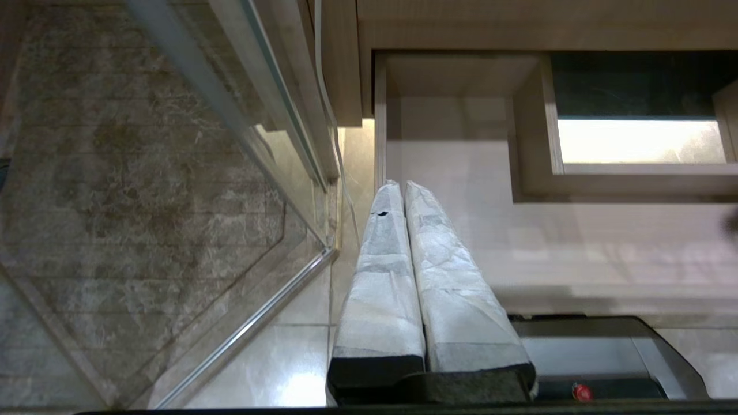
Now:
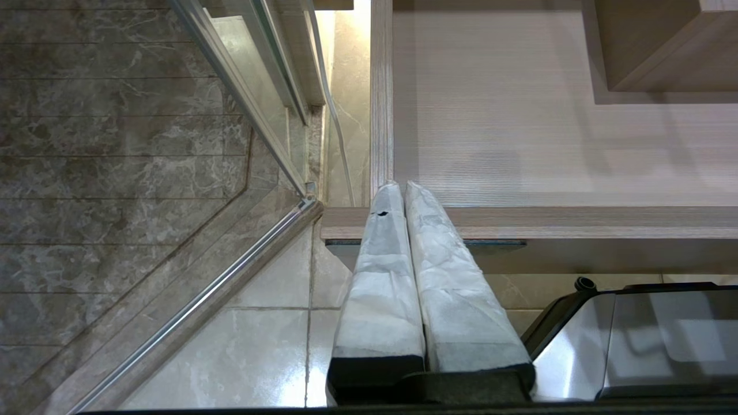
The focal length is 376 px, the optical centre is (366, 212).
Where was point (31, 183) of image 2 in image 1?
[128, 232]
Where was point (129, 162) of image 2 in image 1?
[197, 217]
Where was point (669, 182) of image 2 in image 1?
[554, 254]
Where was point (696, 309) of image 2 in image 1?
[566, 331]
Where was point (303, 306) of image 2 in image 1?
[324, 323]
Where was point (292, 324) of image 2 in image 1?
[317, 336]
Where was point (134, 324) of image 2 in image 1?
[207, 336]
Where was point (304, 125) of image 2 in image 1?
[325, 193]
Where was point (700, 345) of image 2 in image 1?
[566, 353]
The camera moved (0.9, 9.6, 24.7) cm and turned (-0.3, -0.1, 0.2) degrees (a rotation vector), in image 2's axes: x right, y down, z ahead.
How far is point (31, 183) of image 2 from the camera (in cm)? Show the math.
In image 1: (128, 232)
Lens distortion: small
Corrected for the turn = (128, 232) rotated by (0.3, 0.1, -0.2) degrees = (129, 231)
Parallax in x = 129 - 31 = 98 px
Pixels from centre = 129 - 366 = -237 px
Depth = (focal length * move right - pixels from centre * move ahead) / parallax = (376 * 0.9 - (-237) * 24.7) / 98 = (338.4 - (-5853.9)) / 98 = 6192.3 / 98 = 63.2 cm
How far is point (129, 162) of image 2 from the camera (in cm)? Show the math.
In image 1: (197, 217)
Lens distortion: small
Corrected for the turn = (197, 217) rotated by (0.3, 0.1, -0.2) degrees = (198, 216)
Parallax in x = 198 - 129 = 69 px
Pixels from centre = 198 - 366 = -168 px
Depth = (focal length * move right - pixels from centre * move ahead) / parallax = (376 * 0.9 - (-168) * 24.7) / 69 = (338.4 - (-4149.6)) / 69 = 4488 / 69 = 65.0 cm
